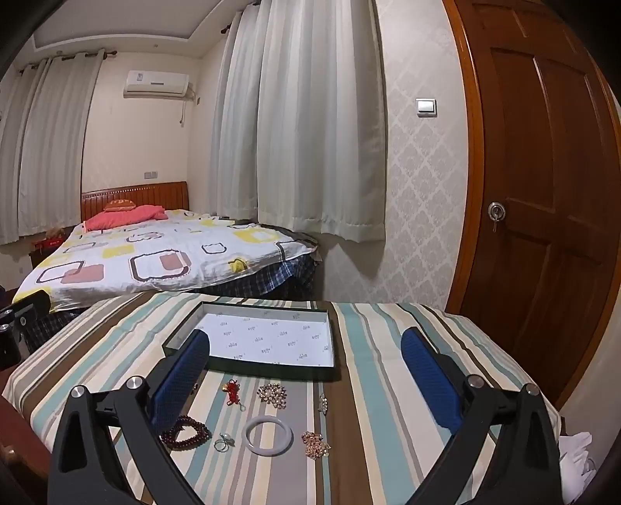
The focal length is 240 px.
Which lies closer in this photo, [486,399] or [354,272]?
[486,399]

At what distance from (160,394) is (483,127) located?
1.025 meters

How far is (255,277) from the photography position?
107.4cm

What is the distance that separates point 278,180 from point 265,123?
382 mm

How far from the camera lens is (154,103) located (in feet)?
6.387

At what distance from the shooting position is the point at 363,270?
3.646 ft

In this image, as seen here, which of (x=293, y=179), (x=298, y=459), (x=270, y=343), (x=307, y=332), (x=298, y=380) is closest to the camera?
(x=298, y=459)

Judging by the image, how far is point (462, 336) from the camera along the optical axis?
0.497 m

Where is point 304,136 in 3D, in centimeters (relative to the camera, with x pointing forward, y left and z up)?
(105.2, -0.3, 63.7)

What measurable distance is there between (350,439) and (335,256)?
0.994m

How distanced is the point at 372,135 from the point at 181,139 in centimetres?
261.2

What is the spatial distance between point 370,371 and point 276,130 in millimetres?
1286

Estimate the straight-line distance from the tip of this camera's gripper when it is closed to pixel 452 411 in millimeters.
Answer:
88

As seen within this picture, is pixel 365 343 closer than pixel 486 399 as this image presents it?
No

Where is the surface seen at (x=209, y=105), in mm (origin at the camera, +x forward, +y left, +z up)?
(2022, 1031, 1757)

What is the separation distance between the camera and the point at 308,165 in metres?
1.090

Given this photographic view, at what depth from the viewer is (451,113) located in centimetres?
64.7

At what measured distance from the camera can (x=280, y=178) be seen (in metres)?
1.233

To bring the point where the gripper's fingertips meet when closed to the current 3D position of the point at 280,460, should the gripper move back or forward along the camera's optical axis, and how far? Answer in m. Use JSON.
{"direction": "forward", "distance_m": 0.099}

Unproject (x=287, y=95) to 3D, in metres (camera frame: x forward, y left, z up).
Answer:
(1.052, 0.085, 0.928)

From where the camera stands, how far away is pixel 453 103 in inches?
24.56

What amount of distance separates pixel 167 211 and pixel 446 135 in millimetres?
2697

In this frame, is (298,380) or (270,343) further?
(270,343)

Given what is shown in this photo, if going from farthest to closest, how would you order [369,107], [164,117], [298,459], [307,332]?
1. [164,117]
2. [369,107]
3. [307,332]
4. [298,459]

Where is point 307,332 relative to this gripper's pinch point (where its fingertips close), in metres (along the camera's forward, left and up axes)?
(0.402, -0.008, -0.116)

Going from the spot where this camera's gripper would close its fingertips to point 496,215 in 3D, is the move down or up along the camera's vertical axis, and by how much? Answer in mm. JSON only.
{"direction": "up", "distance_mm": 216}

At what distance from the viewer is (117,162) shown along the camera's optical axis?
1888mm
